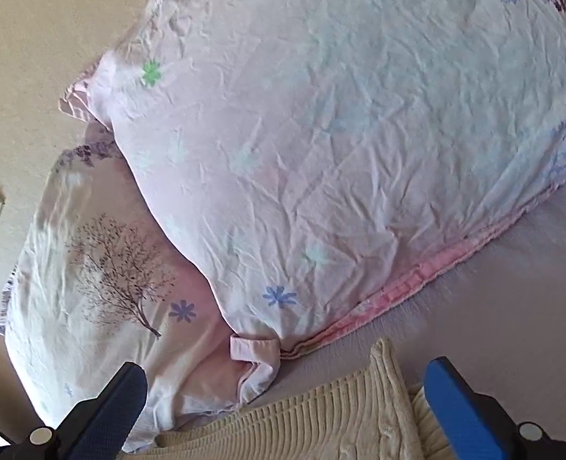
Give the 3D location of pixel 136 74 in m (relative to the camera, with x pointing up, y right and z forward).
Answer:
(0.126, -0.115, 0.228)

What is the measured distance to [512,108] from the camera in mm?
153

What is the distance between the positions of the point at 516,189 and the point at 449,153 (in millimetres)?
61

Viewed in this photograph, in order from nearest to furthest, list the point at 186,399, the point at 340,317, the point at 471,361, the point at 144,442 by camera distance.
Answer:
the point at 471,361 < the point at 340,317 < the point at 186,399 < the point at 144,442

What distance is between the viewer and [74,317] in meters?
0.308

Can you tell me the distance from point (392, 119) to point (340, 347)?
0.569 ft

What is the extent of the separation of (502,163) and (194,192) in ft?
0.665

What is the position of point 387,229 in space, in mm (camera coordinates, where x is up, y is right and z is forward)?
(1, 63, 197)

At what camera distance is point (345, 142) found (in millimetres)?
180

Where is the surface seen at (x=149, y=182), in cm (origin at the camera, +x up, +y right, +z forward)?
(4.1, -11.0, 26.0)

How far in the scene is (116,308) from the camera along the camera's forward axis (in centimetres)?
29.8

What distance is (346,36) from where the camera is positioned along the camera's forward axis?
15.8 centimetres

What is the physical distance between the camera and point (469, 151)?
0.169 metres

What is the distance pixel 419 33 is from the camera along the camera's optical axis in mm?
148

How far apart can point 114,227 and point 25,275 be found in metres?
0.172

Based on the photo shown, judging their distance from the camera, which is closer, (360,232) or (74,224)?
(360,232)

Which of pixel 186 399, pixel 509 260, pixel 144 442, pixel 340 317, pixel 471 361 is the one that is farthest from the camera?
pixel 144 442

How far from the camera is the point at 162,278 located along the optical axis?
30.1 cm

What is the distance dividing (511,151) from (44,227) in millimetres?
425

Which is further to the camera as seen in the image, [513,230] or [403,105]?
[513,230]

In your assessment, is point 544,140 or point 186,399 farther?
point 186,399

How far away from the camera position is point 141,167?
0.846ft

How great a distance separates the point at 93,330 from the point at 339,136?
305 millimetres
